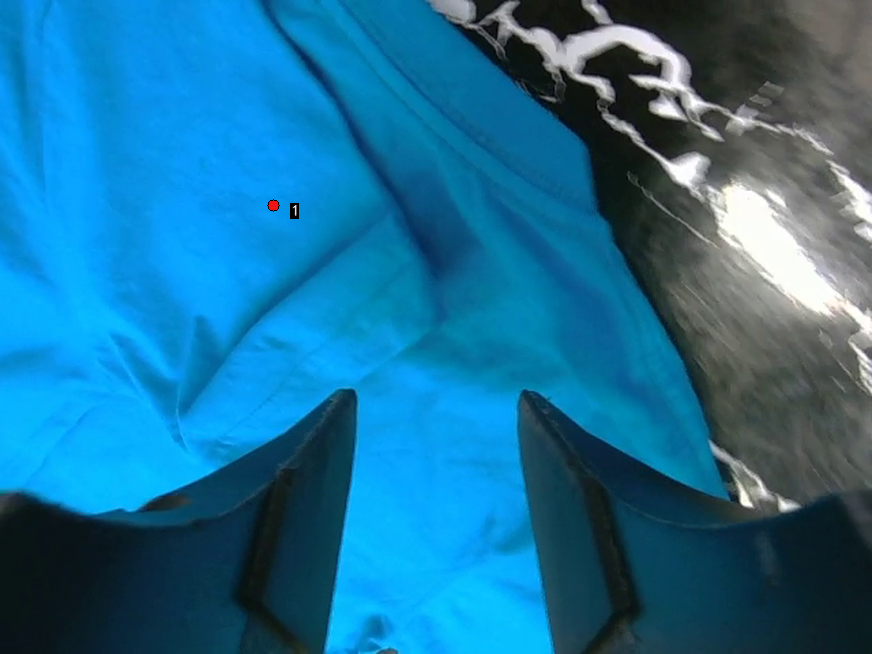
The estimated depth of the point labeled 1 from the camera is 170 mm.
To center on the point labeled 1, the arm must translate left.
